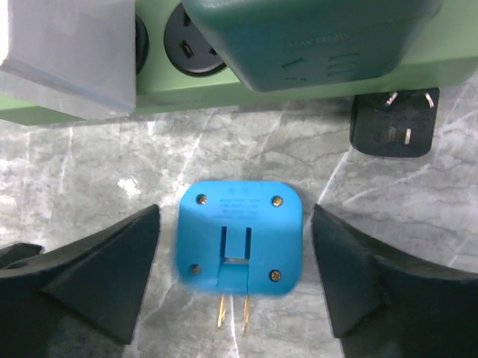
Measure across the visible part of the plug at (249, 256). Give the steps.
Actual span ~ 6.7 cm
Endpoints: (175, 256), (302, 256)
Apparent span = 302 - 175 = 127 px
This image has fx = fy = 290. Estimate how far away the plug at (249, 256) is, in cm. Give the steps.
Distance from the camera = focal length * actual span / apparent span = 290 * 6.7 / 127 = 15.3 cm
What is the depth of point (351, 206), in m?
0.16
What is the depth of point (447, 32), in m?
0.10
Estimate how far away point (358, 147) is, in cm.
13.9
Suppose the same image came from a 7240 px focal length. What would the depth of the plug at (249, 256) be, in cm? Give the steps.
Distance from the camera = focal length * actual span / apparent span = 7240 * 6.7 / 127 = 382.0 cm
